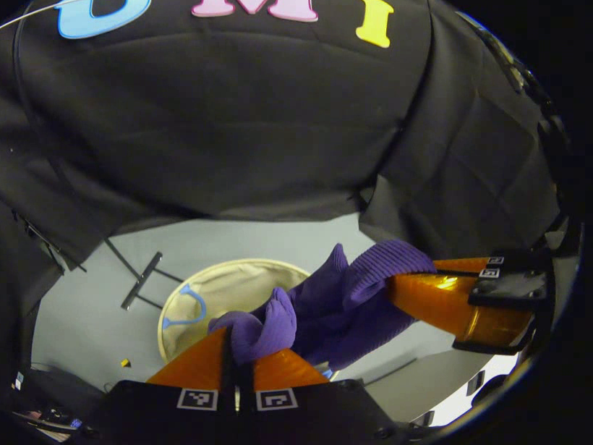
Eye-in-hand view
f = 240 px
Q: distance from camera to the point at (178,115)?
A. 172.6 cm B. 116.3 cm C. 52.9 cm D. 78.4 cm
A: C
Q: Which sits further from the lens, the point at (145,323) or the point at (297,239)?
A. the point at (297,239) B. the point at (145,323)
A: A
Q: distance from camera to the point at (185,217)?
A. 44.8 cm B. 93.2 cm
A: B
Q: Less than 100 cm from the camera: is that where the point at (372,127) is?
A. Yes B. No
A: A
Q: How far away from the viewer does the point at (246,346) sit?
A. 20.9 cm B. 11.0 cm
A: B
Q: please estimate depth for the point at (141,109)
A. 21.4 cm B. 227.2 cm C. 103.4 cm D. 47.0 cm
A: D
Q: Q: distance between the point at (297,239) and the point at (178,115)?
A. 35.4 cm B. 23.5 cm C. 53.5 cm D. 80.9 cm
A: D
